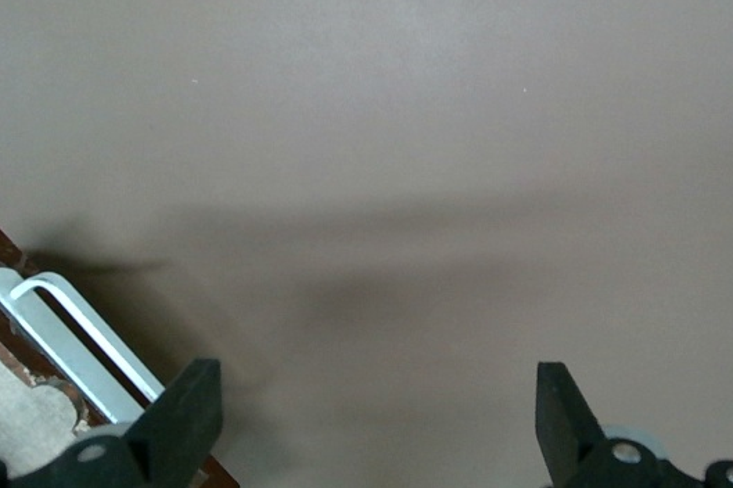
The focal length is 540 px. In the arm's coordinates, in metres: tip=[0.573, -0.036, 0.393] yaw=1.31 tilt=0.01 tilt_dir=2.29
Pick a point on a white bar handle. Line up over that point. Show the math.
White bar handle: pixel (85, 345)
Spot straight below the gripper: (398, 160)
Error right in the image ~ -0.255 m
Error up in the image ~ -0.128 m
Image right, in the arm's axes = (cos(yaw), sin(yaw)) = (cos(1.31), sin(1.31)) = (0.258, 0.966)
Image up, in the arm's axes = (-sin(yaw), cos(yaw)) = (-0.966, 0.258)
Move = error right * image right + error up * image up = -0.255 * (0.258, 0.966) + (-0.128) * (-0.966, 0.258) = (0.058, -0.279) m
New position = tip + move = (0.573, -0.036) + (0.058, -0.279) = (0.631, -0.315) m
Length of the move = sqrt(0.058**2 + (-0.279)**2) = 0.285 m
Lined up before the move (within 0.02 m)? 0.285 >= 0.02, so no
